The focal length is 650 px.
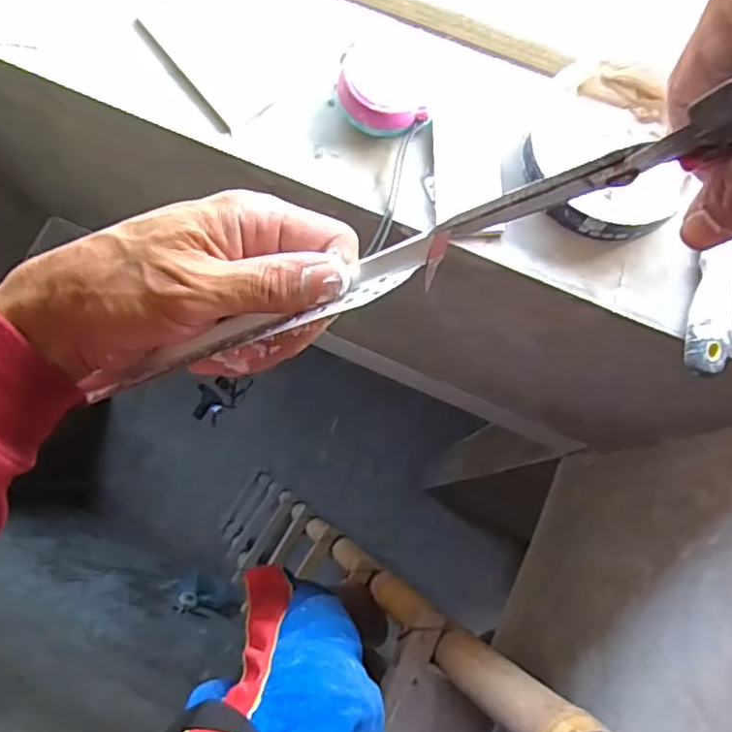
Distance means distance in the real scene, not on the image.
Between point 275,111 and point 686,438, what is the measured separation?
58.0 centimetres

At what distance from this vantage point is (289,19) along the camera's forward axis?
60.0cm

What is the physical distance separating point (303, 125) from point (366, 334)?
46.0 centimetres

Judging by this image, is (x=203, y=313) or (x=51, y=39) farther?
(x=51, y=39)

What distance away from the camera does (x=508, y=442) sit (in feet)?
5.935

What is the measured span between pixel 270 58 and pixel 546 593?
837mm

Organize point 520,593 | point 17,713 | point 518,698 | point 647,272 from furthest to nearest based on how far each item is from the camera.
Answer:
1. point 17,713
2. point 520,593
3. point 518,698
4. point 647,272

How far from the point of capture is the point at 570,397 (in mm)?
843

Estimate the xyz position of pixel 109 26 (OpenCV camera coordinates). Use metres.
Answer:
(-0.238, -0.314, 0.595)

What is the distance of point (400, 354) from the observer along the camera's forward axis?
997 millimetres

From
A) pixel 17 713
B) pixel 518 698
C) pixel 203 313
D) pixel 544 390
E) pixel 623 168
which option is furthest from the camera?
pixel 17 713

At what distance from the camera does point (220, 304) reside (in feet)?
0.775

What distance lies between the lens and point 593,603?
837 mm

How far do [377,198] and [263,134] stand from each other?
0.120 meters

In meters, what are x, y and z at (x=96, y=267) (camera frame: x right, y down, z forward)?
(-0.100, -0.037, 0.238)

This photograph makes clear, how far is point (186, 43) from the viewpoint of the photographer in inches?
23.22

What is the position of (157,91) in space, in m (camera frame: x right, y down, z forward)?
(-0.187, -0.246, 0.577)

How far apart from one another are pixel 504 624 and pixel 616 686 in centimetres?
45.8

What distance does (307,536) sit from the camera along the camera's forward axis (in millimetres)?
2236

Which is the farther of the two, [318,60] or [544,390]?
[544,390]

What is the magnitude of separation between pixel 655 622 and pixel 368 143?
0.536 m

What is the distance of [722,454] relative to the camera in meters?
0.657

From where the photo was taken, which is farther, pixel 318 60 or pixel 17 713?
pixel 17 713
